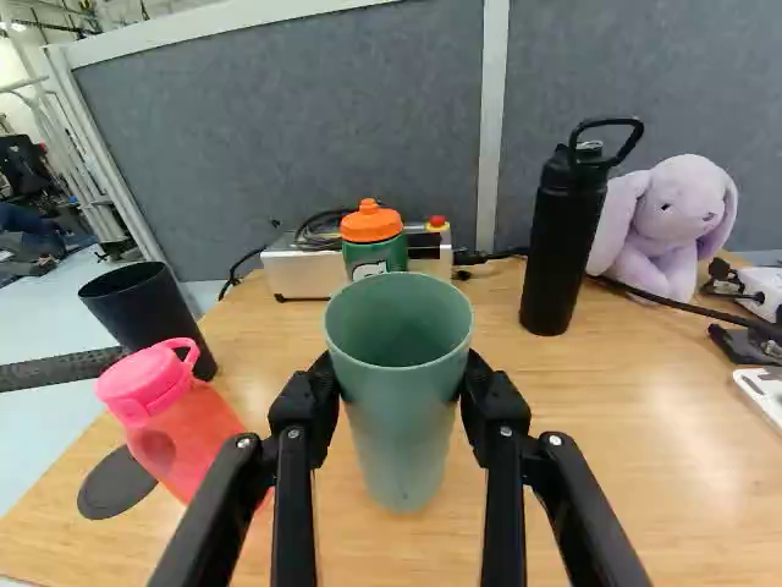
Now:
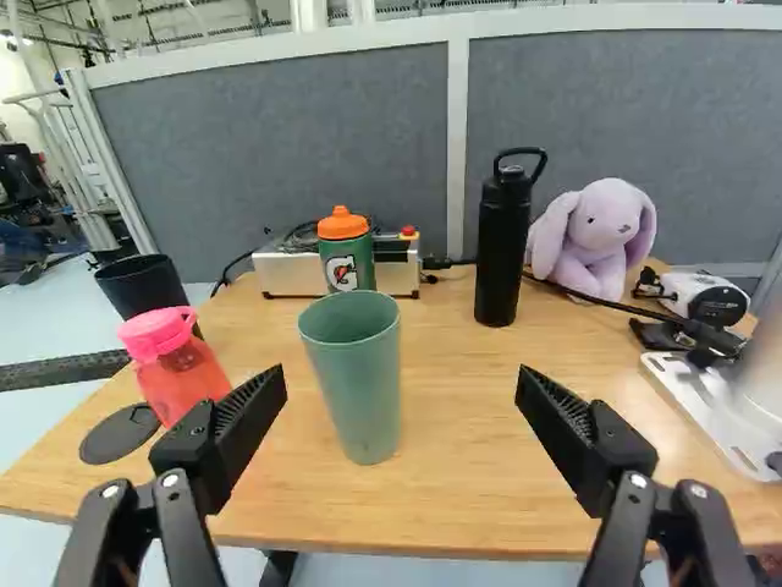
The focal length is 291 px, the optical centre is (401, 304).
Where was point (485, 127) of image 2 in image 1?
[526, 95]
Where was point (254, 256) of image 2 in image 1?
[263, 255]
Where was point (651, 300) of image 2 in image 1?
[727, 299]
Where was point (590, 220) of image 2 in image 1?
[665, 206]
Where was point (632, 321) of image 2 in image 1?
[712, 327]
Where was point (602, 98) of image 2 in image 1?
[668, 57]
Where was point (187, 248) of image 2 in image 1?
[190, 244]
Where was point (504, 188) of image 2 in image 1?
[576, 171]
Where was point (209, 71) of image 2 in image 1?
[202, 39]
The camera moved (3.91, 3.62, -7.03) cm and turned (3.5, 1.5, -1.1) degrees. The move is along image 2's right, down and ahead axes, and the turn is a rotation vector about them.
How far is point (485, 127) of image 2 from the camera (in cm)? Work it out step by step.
In image 1: (526, 95)
Lens distortion: small
Corrected for the turn = (526, 95) rotated by (-3.5, -1.5, 1.1) degrees = (516, 125)
Disparity in x = 516 - 485 = 31 px
Pixels from centre = 516 - 401 = 115 px
Depth = (focal length * move right - pixels from centre * move ahead) / disparity = (291 * 3.91 - 115 * (-7.03)) / 31 = (1137.81 - (-808.45)) / 31 = 1946.26 / 31 = 62.8 cm
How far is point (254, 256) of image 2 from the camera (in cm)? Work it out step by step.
In image 1: (263, 255)
Lens distortion: small
Corrected for the turn = (263, 255) rotated by (-3.5, -1.5, 1.1) degrees = (256, 270)
Disparity in y = 270 - 256 = 14 px
Pixels from centre = 270 - 304 = -34 px
Depth = (focal length * move down - pixels from centre * move ahead) / disparity = (291 * 3.62 - (-34) * (-7.03)) / 14 = (1053.42 - 239.02) / 14 = 814.4 / 14 = 58.2 cm
